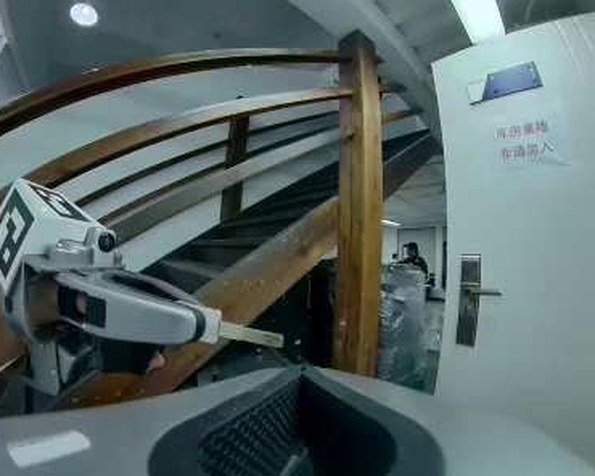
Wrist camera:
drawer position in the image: Drawer not found
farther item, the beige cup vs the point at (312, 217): Not in the image
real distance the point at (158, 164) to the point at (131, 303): 2295 millimeters
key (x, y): (248, 333)
